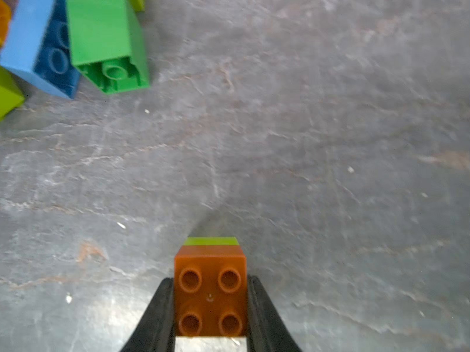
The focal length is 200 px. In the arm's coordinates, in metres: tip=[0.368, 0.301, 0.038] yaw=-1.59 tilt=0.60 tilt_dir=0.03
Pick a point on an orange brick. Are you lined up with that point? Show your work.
Orange brick: at (210, 300)
Where the gripper would land if lowered straight down: (210, 287)
Error right in the image ≈ 0.000 m
Error up in the image ≈ 0.001 m
Image right, in the arm's axes = (cos(yaw), sin(yaw)) = (cos(-1.59), sin(-1.59)) = (-0.019, -1.000)
Image up, in the arm's axes = (-sin(yaw), cos(yaw)) = (1.000, -0.019)
Move = error right × image right + error up × image up = 0.000 × (-0.019, -1.000) + 0.001 × (1.000, -0.019) = (0.001, 0.000) m
Target = tip + move = (0.368, 0.301) + (0.001, 0.000) = (0.369, 0.301) m
Length of the move = √(0.001² + 0.000²) = 0.001 m
Lined up (within 0.02 m)? 0.001 < 0.02, so yes
